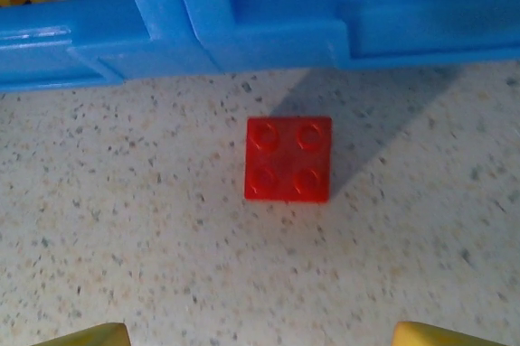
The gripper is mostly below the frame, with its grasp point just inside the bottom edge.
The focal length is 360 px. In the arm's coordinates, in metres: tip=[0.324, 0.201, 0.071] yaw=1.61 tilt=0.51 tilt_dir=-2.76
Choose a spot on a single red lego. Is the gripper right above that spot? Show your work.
Single red lego: pixel (288, 158)
Spot straight below the gripper: (285, 292)
Error right in the image ~ 0.005 m
Error up in the image ~ 0.054 m
Image right, in the arm's axes = (cos(yaw), sin(yaw)) = (cos(1.61), sin(1.61)) = (-0.039, 0.999)
Image up, in the arm's axes = (-sin(yaw), cos(yaw)) = (-0.999, -0.039)
Move = error right * image right + error up * image up = 0.005 * (-0.039, 0.999) + 0.054 * (-0.999, -0.039) = (-0.054, 0.003) m
Goal = tip + move = (0.324, 0.201) + (-0.054, 0.003) = (0.270, 0.204) m
Distance to move = sqrt((-0.054)**2 + 0.003**2) = 0.054 m
Lined up (within 0.02 m)? 0.054 >= 0.02, so no
